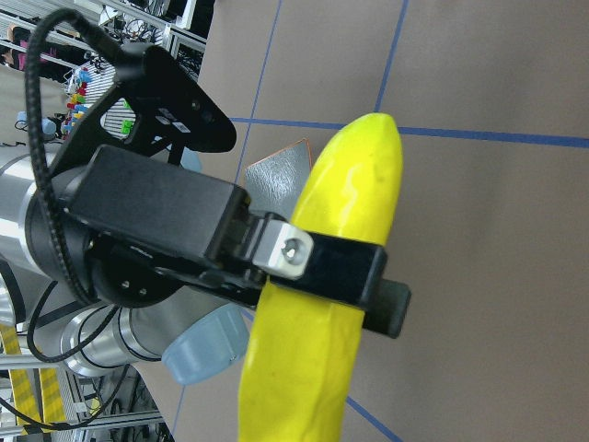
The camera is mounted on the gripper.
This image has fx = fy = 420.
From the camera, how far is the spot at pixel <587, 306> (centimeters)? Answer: The spot at pixel <587, 306> has a depth from the camera of 40cm.
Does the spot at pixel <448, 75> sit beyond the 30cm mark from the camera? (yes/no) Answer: Yes
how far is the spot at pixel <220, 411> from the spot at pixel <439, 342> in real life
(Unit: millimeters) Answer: The vector from the spot at pixel <439, 342> to the spot at pixel <220, 411> has a length of 572mm.
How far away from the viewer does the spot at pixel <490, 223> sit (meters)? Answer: The camera sees the spot at pixel <490, 223> at a depth of 0.49m.
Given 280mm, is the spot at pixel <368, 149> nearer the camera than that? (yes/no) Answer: Yes
